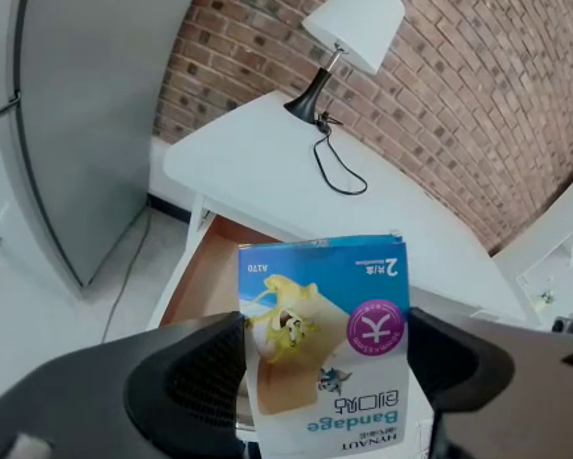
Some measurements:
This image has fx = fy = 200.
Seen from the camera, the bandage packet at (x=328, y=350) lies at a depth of 10.3 cm.
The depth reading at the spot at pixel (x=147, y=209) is 92.2 cm.
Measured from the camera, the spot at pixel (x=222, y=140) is 23.1 cm away.
